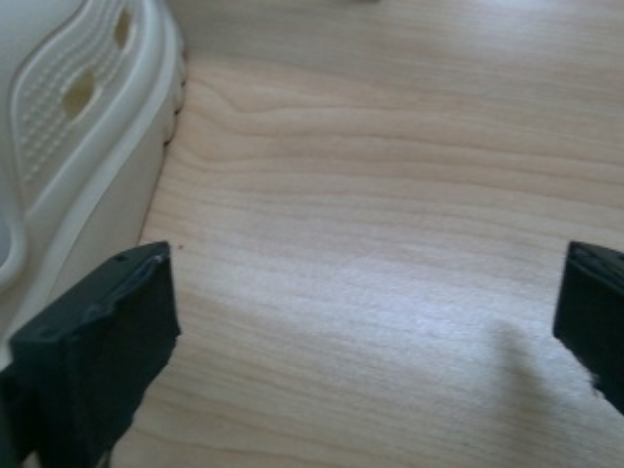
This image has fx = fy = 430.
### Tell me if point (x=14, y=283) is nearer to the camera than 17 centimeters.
Yes.

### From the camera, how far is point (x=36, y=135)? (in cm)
10.8 centimeters.

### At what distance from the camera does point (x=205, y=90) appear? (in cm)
17.3 centimeters.

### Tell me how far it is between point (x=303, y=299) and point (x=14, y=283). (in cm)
7.2 centimeters.

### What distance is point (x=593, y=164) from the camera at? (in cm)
13.4 centimeters.

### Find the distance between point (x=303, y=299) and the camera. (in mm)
128 millimeters.

